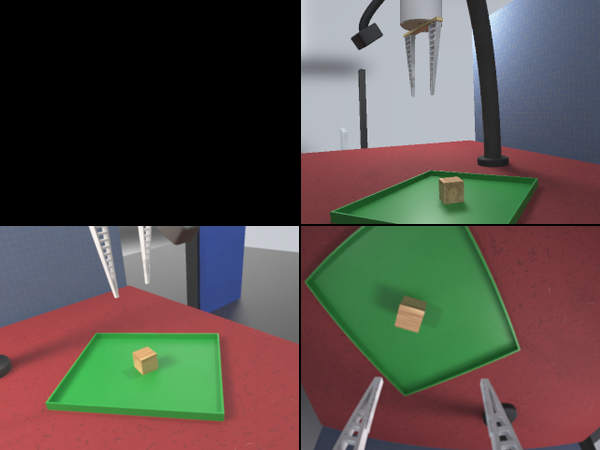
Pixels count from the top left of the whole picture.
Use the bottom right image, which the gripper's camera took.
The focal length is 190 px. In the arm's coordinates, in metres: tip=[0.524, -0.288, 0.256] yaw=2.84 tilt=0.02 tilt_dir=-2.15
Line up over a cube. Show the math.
Cube: pixel (410, 314)
Going straight down, the gripper lands at: (437, 290)
Gap right in the image ≈ -0.035 m
Gap up in the image ≈ -0.022 m
Image right, in the arm's axes = (cos(yaw), sin(yaw)) = (cos(2.84), sin(2.84)) = (-0.955, 0.297)
Image up, in the arm's axes = (-sin(yaw), cos(yaw)) = (-0.297, -0.955)
Move = gap right · image right + gap up · image up = -0.035 · (-0.955, 0.297) + (-0.022) · (-0.297, -0.955) = (0.040, 0.011) m
Goal = tip + move = (0.524, -0.288) + (0.040, 0.011) = (0.564, -0.277) m
Distance to move = √(0.040² + 0.011²) = 0.041 m
Lined up to begin with (within 0.02 m)? 0.041 ≥ 0.02, so no
